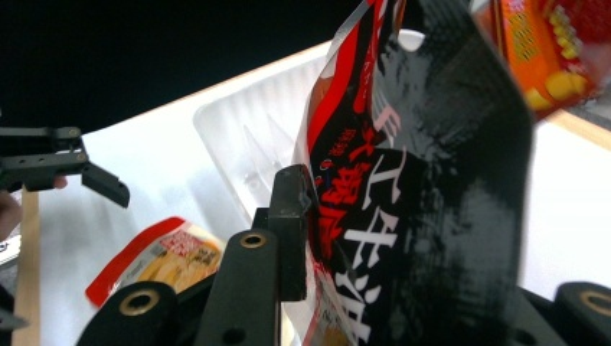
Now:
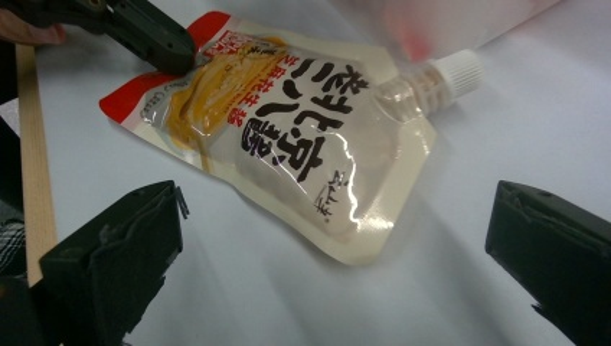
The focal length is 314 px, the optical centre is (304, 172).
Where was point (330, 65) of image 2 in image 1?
hidden
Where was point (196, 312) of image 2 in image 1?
out of view
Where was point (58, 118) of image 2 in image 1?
[52, 300]
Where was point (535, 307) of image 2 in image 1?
out of view
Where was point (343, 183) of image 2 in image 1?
out of view
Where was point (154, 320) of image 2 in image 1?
out of view
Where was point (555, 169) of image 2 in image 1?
out of view
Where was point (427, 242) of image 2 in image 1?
out of view
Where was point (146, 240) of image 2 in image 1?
on the gripper
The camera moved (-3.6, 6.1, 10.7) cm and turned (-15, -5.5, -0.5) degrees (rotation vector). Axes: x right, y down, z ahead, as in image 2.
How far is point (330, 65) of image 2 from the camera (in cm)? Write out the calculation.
In image 1: hidden, so can't triangulate
Estimated depth: about 14.4 cm
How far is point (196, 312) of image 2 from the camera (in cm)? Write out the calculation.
In image 1: out of view, so can't triangulate
Estimated depth: about 11.8 cm
